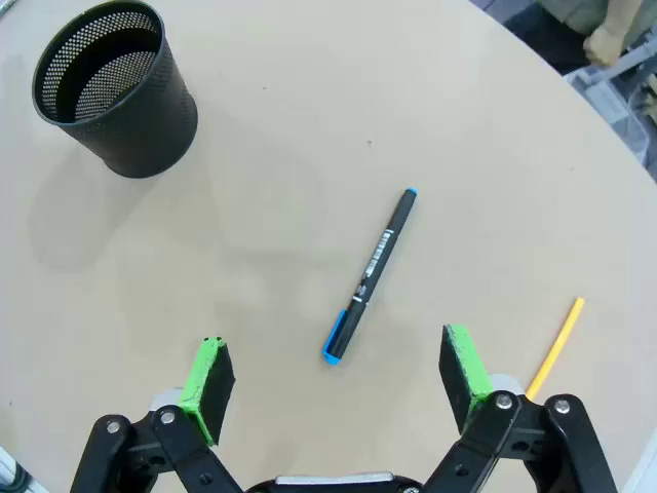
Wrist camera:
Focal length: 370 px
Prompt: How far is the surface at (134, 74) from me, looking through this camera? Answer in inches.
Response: 8.4 inches

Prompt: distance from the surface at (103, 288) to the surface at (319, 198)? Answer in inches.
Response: 6.5 inches

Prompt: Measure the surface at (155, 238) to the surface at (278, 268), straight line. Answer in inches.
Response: 3.4 inches

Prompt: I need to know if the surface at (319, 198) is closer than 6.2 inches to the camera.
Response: no

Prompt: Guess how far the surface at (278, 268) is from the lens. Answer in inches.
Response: 9.6 inches

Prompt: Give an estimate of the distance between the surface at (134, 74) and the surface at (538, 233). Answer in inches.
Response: 13.2 inches

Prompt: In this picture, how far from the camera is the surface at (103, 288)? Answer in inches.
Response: 8.8 inches

